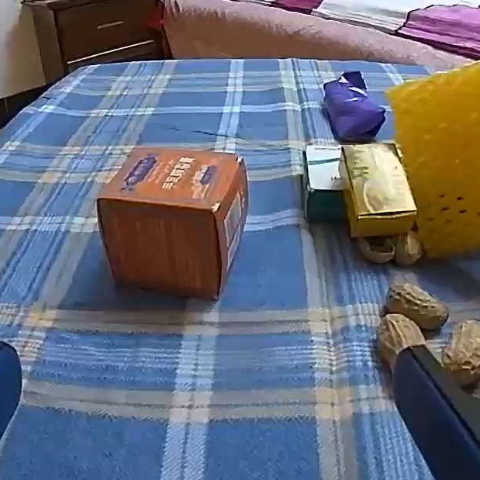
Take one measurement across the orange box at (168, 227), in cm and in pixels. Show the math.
Physical span ≈ 5.9 cm
Opposite edges: (161, 290), (179, 148)
Span in pixels = √((179 - 161)² + (290 - 148)²) = 143 px
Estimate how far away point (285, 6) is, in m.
1.26
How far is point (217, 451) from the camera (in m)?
0.13
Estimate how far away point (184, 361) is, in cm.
16.4
